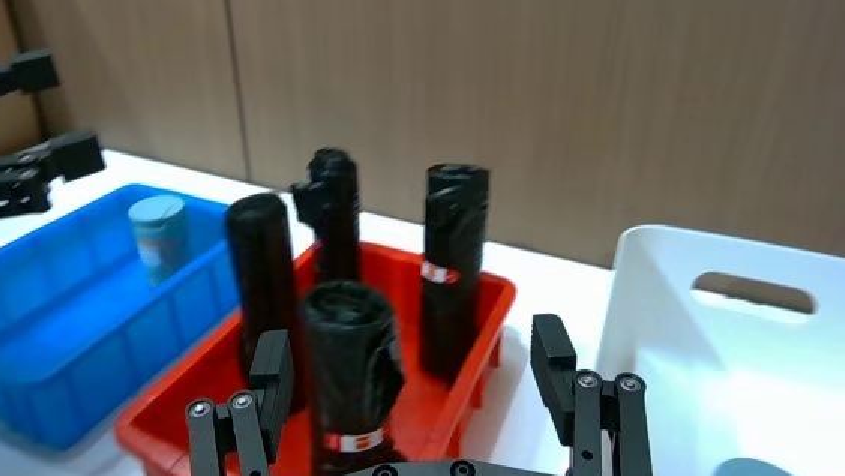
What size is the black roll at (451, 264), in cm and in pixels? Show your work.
Real span: about 16.2 cm
Edges: (442, 377), (459, 166)
Apparent span = sqrt((459 - 442)^2 + (377 - 166)^2) = 212 px
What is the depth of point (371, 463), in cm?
30.0
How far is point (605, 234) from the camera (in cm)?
58.1
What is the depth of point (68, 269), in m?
0.554
